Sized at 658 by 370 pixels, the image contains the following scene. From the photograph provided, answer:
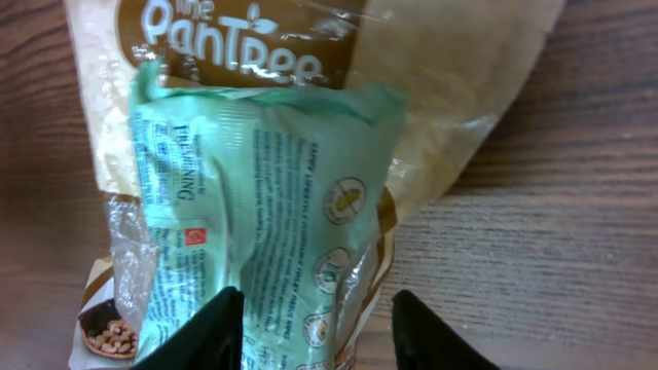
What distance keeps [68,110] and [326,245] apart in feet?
0.556

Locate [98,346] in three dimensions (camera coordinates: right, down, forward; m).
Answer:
(-0.112, 0.081, 0.163)

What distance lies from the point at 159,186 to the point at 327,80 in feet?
0.176

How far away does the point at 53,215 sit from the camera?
0.229m

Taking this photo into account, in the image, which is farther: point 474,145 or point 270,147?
point 474,145

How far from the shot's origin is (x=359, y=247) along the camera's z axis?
0.092 meters

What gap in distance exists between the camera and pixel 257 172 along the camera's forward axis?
0.083 metres

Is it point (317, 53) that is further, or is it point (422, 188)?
point (422, 188)

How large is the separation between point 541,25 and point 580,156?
38mm

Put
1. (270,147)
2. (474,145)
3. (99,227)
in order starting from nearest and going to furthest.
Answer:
1. (270,147)
2. (474,145)
3. (99,227)

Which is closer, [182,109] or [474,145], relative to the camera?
[182,109]

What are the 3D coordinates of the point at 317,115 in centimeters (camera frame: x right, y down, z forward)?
(-0.2, -1.7, 8.1)

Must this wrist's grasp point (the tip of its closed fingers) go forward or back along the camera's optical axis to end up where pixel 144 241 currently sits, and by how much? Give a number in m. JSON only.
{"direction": "forward", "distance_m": 0.026}

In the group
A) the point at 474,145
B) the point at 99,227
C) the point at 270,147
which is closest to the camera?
the point at 270,147

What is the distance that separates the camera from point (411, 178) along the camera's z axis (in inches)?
4.38

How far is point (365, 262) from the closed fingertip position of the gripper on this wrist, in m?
0.018

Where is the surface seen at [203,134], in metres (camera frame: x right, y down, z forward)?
(-0.030, -0.012, 0.082)

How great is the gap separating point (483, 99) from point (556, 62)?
19mm

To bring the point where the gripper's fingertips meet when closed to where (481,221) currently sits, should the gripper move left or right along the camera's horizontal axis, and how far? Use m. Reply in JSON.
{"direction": "right", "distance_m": 0.053}

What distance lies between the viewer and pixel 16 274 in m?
0.309

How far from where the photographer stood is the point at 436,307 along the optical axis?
5.35 inches

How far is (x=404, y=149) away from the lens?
0.349ft

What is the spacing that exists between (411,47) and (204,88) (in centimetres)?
5.6

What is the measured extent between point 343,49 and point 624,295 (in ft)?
0.381

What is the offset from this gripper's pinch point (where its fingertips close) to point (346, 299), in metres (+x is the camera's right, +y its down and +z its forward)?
(0.006, 0.000, 0.004)

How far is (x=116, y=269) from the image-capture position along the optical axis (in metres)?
0.129

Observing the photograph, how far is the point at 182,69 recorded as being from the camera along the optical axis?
3.87 inches
